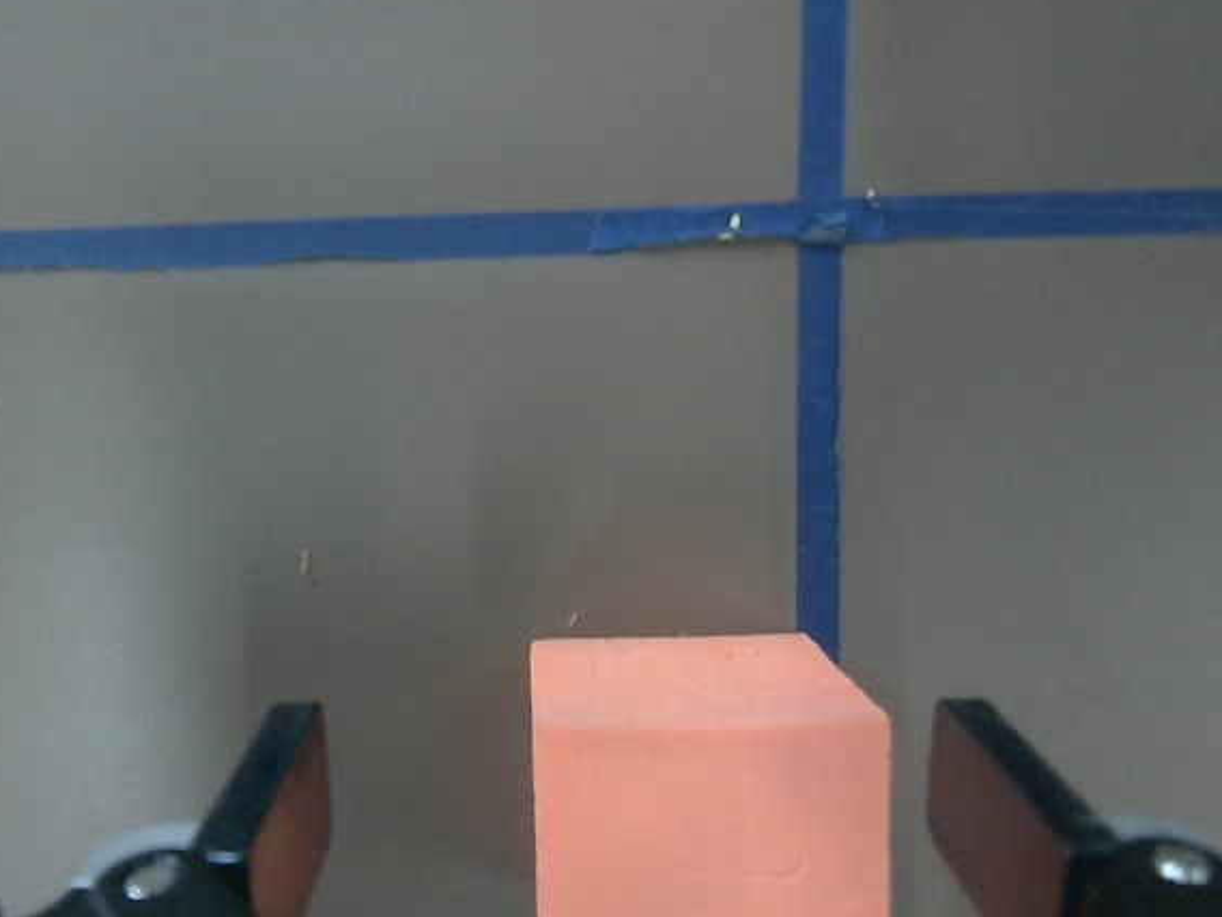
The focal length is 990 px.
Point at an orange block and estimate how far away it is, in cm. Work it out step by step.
Pixel: (715, 769)
Opposite edges: (536, 824), (887, 819)
Apparent size = √((887 − 536)² + (824 − 819)²) = 351 px
Real size ≈ 5.3 cm
Distance from the camera = focal length × real size ÷ apparent size = 990 × 5.3 ÷ 351 = 14.9 cm
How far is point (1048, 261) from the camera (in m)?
0.213
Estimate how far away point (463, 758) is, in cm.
21.5
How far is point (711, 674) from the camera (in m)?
0.180
